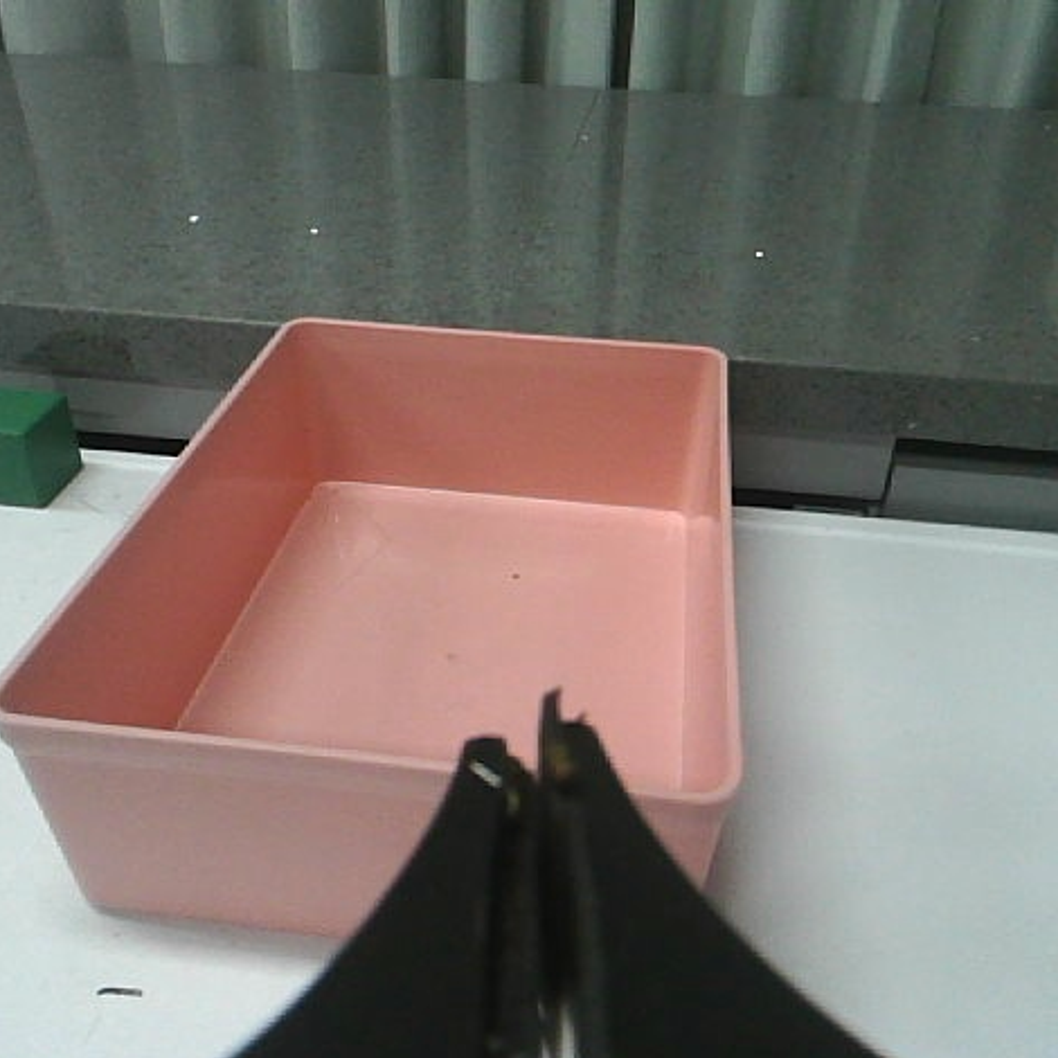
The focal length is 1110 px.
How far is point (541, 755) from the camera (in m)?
0.106
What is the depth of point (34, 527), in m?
0.613
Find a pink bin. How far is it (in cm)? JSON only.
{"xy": [417, 530], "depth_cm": 60.6}
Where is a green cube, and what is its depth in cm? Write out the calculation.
Pixel: (12, 440)
Edges: (12, 390), (12, 505)
Span in the image = 505 - 390 = 115 px
Real span ≈ 6.6 cm
Distance from the camera = focal length × real span / span in the image = 1110 × 6.6 / 115 = 63.7 cm
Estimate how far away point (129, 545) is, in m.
0.433
